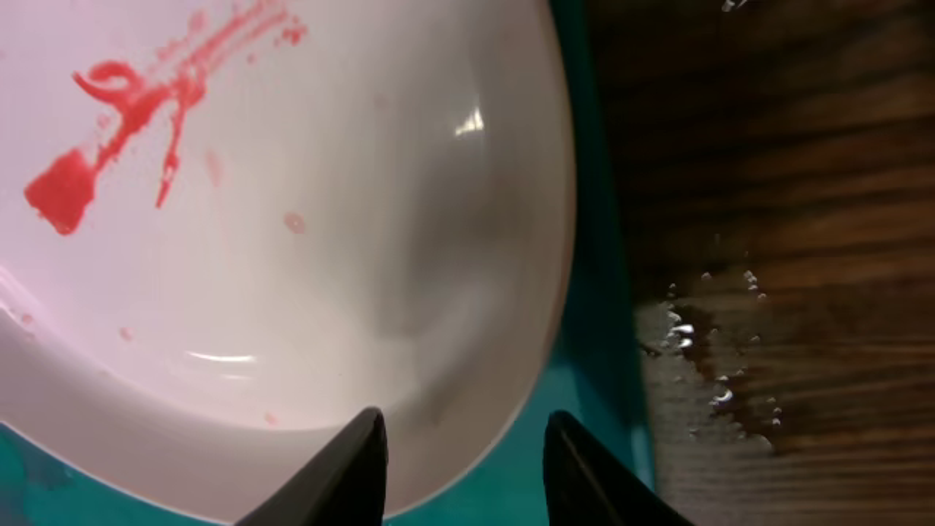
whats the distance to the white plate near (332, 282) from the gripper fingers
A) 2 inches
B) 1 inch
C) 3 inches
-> A)
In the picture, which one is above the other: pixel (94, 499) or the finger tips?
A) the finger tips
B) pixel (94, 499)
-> A)
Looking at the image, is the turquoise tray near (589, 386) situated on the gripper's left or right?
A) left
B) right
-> B)
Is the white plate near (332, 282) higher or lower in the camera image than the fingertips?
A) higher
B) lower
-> A)
